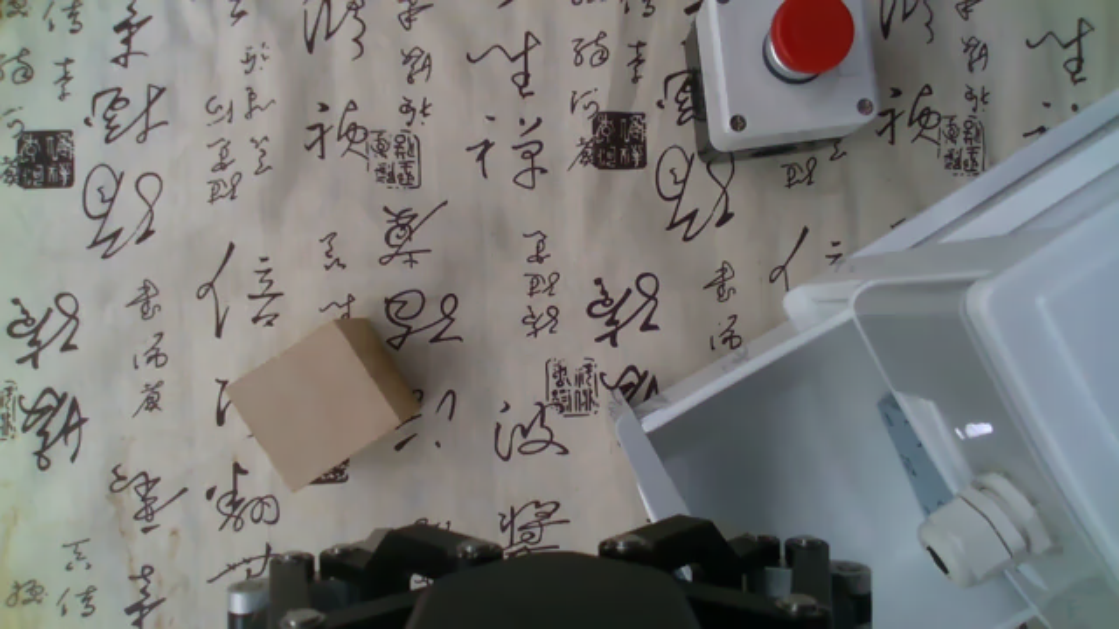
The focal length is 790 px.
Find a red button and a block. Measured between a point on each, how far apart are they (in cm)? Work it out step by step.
Red button: pixel (817, 49), depth ≈ 31.5 cm
Block: pixel (324, 399), depth ≈ 34.4 cm
Offset across the image ≈ 24.9 cm
Depth offset = 34.4 - 31.5 = 2.9 cm
Straight-line distance = √(offset across the image² + depth offset²) = √(24.9² + 2.9²) = 25.1 cm
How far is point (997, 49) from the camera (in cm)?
40.7
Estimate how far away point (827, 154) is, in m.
0.404
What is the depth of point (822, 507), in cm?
40.6
